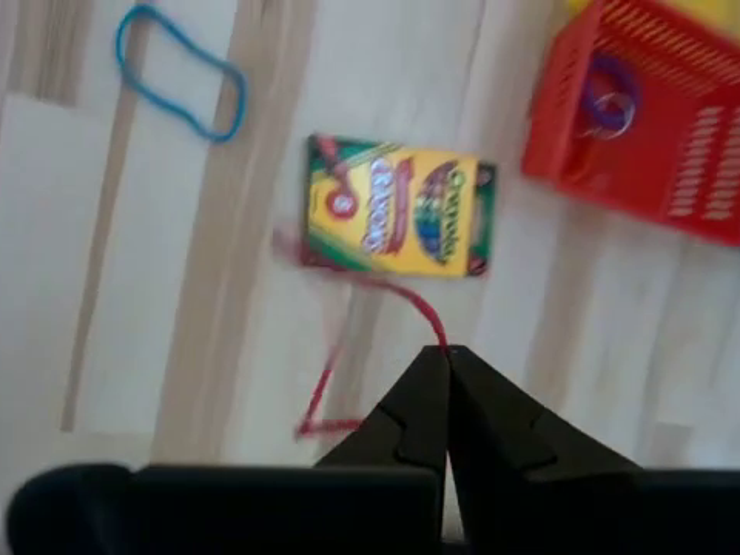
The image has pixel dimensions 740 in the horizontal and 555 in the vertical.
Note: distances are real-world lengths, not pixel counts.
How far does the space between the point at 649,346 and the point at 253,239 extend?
296mm

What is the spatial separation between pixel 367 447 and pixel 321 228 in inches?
8.43

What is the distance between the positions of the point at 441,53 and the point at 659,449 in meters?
0.337

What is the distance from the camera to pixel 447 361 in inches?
3.76

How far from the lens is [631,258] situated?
13.67 inches

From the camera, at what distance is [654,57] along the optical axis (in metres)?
0.301

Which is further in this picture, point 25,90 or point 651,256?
point 651,256

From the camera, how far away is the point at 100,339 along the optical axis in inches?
10.15

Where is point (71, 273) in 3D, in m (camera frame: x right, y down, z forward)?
(-0.144, -0.002, 0.250)

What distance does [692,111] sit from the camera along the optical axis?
1.112 ft

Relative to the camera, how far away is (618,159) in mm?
329

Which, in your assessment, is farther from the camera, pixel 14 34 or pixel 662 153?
pixel 662 153

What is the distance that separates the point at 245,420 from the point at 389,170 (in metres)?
0.160

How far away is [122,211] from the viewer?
25.3 cm

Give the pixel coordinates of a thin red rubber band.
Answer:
(367, 347)

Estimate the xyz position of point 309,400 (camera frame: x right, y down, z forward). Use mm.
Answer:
(-35, 71, 294)

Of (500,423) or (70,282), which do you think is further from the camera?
(70,282)

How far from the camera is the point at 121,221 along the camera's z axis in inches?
9.98
